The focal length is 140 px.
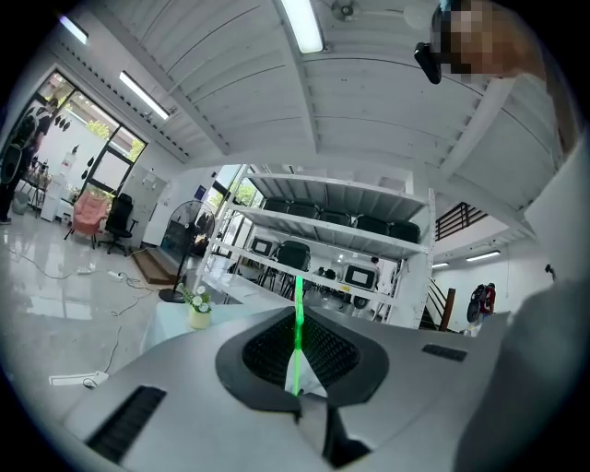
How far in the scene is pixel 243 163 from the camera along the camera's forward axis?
8.350 feet

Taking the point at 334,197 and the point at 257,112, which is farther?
the point at 257,112

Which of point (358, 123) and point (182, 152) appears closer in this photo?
point (358, 123)

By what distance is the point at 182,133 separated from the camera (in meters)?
2.290

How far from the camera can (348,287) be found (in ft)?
3.004

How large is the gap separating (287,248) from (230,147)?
9.183 feet

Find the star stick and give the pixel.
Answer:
(297, 321)

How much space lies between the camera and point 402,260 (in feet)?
4.334

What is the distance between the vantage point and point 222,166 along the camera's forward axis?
4.582m

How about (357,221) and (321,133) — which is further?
(321,133)

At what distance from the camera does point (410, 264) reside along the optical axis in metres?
1.155

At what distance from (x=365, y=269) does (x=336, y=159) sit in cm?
165.1

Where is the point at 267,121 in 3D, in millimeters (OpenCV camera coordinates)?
(-420, -1829, 1795)

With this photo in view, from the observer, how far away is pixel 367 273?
106.2 centimetres

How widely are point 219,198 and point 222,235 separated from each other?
4.890ft

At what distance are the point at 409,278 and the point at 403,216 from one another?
2.168 ft

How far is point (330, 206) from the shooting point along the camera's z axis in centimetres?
167.9

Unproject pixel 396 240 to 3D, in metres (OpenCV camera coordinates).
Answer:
(0.763, 0.021, 0.903)
